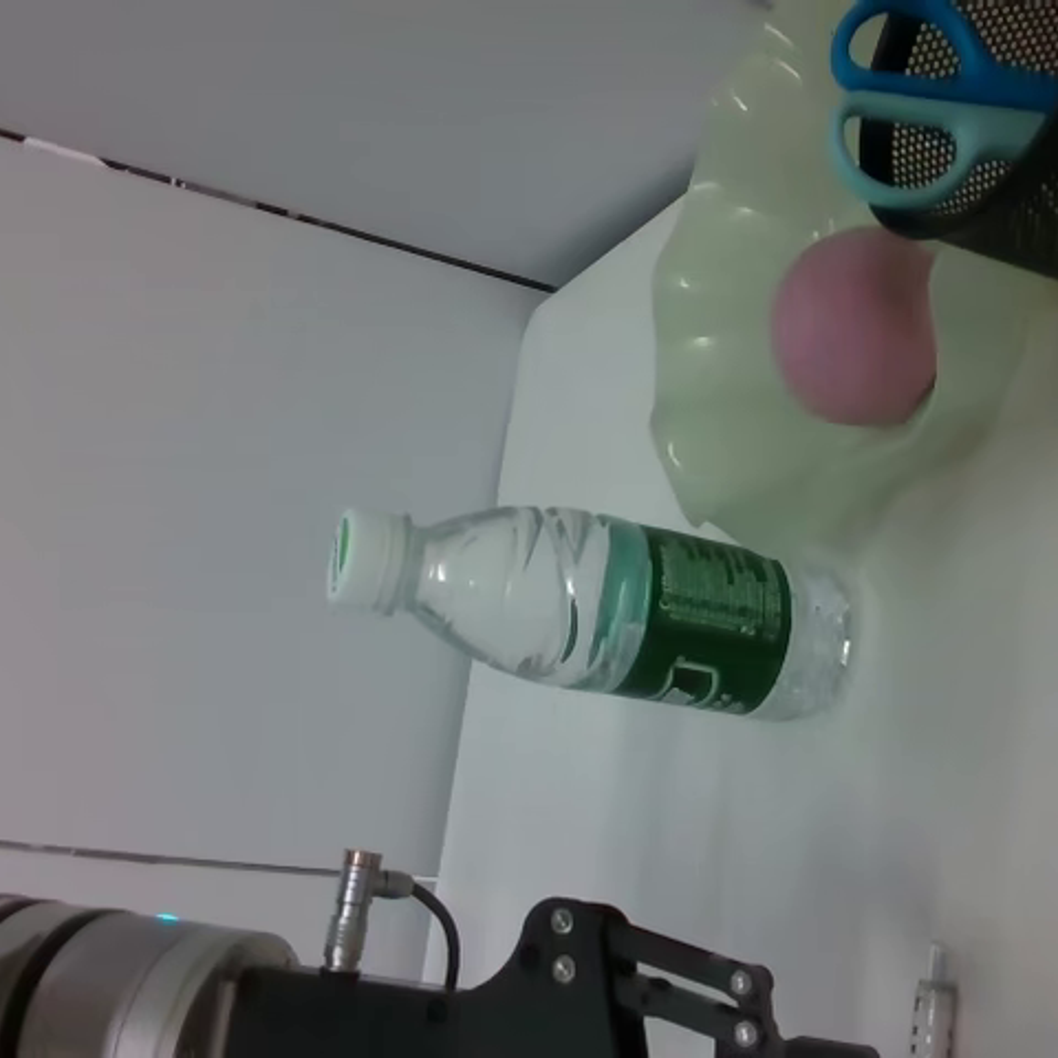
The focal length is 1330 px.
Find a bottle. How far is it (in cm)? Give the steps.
Location: (611, 611)
Endpoints: (333, 546), (848, 660)
Apparent size = sqrt((848 - 333)^2 + (660 - 546)^2) = 527 px
Physical size: about 17.8 cm
Depth = focal length * physical size / apparent size = 1330 * 17.8 / 527 = 44.9 cm
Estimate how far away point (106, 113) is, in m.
0.729
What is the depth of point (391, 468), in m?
0.866
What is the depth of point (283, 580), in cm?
83.4
